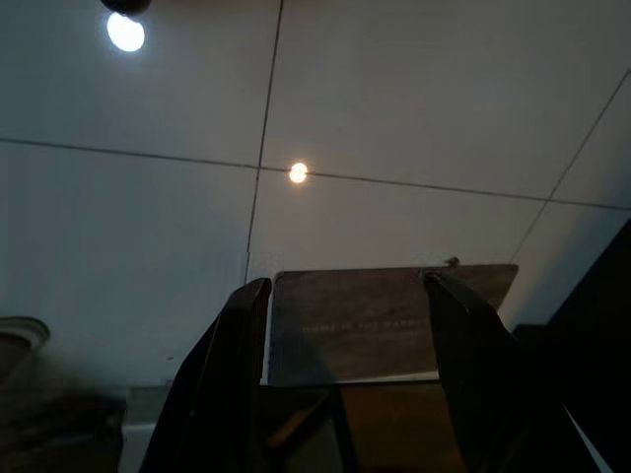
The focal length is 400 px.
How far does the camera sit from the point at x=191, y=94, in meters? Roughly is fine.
0.56 meters
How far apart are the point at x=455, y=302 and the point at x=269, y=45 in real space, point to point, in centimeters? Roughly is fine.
53 centimeters
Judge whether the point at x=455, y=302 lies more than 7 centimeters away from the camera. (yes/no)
Yes
